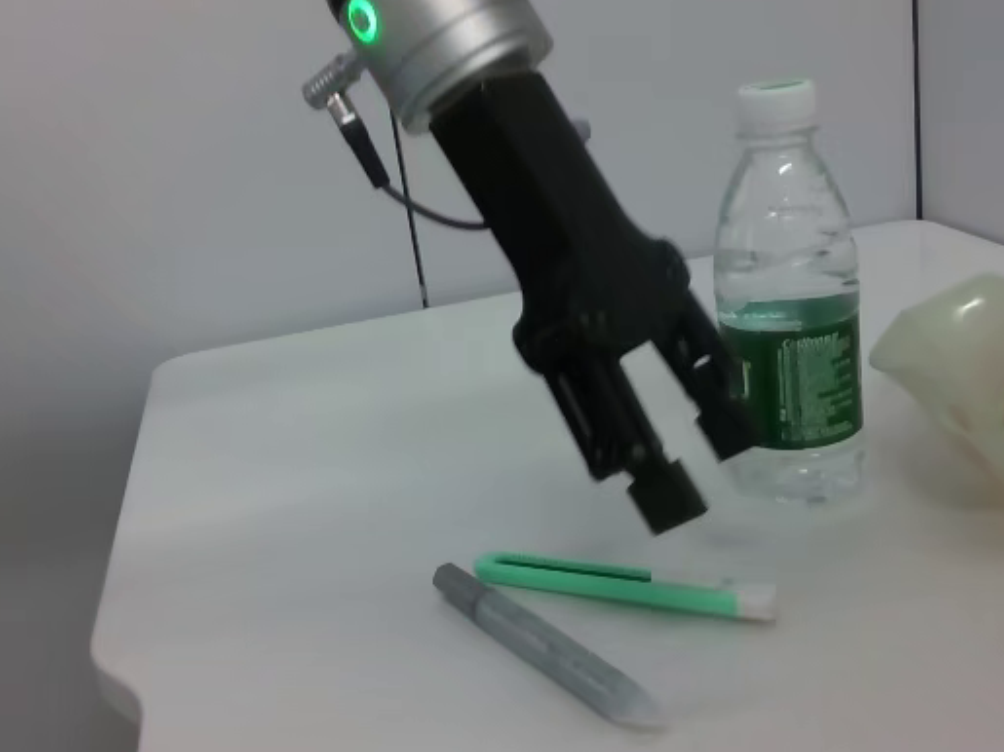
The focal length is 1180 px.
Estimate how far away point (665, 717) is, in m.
0.389
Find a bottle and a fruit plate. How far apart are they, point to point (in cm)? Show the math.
Bottle: pixel (784, 263), depth: about 47.9 cm
Fruit plate: pixel (958, 349), depth: about 56.8 cm
Gap in the image plane: about 10.7 cm
Depth gap = 56.8 - 47.9 = 8.9 cm
Total distance = sqrt(gap in the image plane^2 + depth gap^2) = sqrt(10.7^2 + 8.9^2) = 13.9 cm
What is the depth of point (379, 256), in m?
0.867
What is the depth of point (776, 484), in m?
0.511
